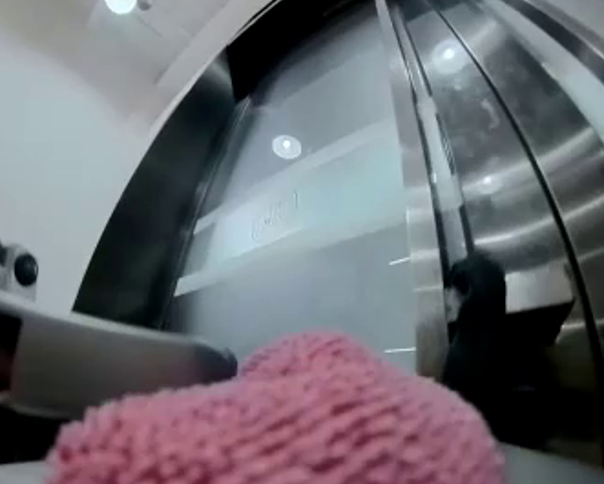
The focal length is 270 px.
**What is the depth value of the spot at pixel x=207, y=99? Roughly is fine.**
Approx. 111 centimeters

**Range to the spot at pixel x=254, y=256? Roughly is fine.**
Approx. 53 centimeters

**I want to know how far the spot at pixel x=212, y=97 is from the camera. Roughly is fine.**
Approx. 113 centimeters

**What is the distance between the camera and the spot at pixel x=130, y=108? Roughly is fine.**
Approx. 366 centimeters

**Is the camera closer to the spot at pixel x=475, y=79 than to the spot at pixel x=276, y=179? (yes/no)**
Yes

**Does the spot at pixel x=374, y=161 fall at a range of less than 60 centimeters from the camera? (yes/no)**
Yes

